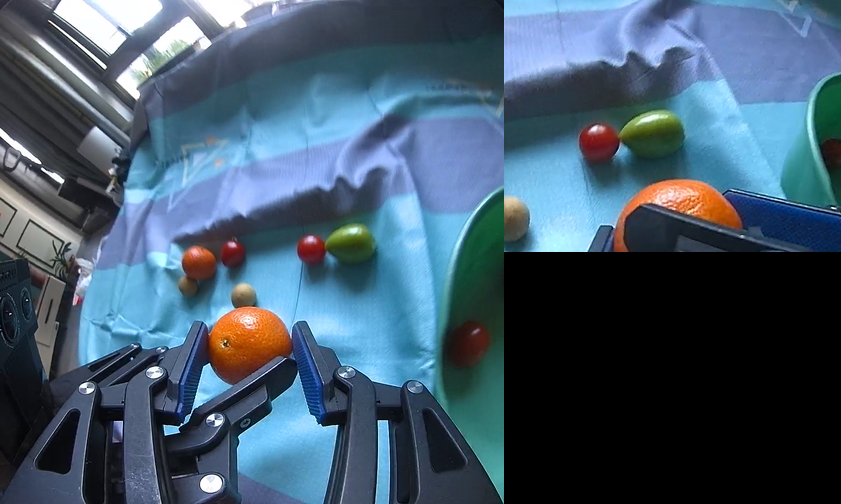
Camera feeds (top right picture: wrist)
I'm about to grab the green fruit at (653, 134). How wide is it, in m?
Probably around 0.045m.

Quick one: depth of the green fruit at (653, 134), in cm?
About 22.8cm.

